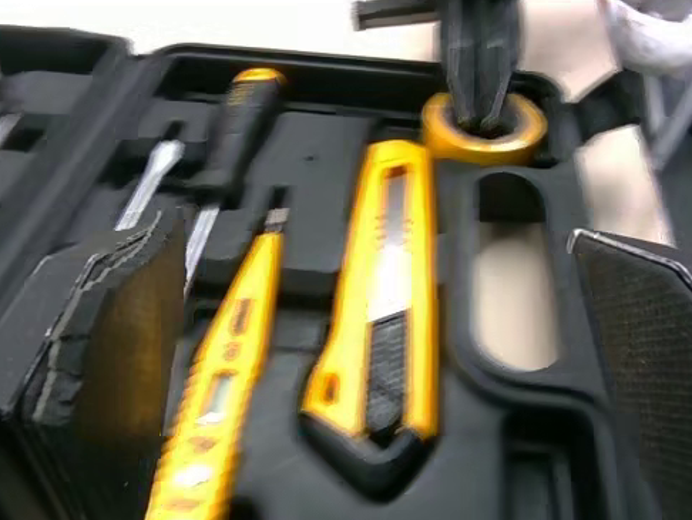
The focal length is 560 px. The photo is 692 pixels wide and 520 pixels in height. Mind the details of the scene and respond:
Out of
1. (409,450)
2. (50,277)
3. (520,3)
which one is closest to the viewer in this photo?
(50,277)

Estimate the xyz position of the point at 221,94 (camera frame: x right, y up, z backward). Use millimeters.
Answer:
(-57, 76, -259)

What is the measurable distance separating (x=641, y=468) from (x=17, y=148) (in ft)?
0.773

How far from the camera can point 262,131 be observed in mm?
225

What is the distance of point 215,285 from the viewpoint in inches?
6.94

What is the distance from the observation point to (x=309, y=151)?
0.706ft

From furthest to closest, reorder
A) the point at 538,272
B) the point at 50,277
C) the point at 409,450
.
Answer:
1. the point at 538,272
2. the point at 409,450
3. the point at 50,277

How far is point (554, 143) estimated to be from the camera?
217mm

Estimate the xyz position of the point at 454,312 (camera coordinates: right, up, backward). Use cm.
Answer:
(3.2, -1.5, -16.4)

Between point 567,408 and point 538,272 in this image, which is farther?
point 538,272

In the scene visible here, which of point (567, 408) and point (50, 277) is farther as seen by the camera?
point (567, 408)

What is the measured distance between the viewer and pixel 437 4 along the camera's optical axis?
0.249m

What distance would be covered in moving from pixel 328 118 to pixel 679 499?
0.625ft

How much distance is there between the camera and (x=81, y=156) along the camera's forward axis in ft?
0.678

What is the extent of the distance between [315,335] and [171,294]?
0.082 meters

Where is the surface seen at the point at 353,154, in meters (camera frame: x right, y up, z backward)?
(0.003, 0.040, -0.215)

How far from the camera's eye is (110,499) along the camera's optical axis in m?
0.064

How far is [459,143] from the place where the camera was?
0.701 feet

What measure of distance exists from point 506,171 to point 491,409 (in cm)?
9.4

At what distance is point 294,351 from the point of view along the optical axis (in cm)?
16.0

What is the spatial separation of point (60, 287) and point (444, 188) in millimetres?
158

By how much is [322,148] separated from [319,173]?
1.5cm

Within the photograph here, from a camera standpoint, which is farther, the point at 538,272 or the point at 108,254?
the point at 538,272
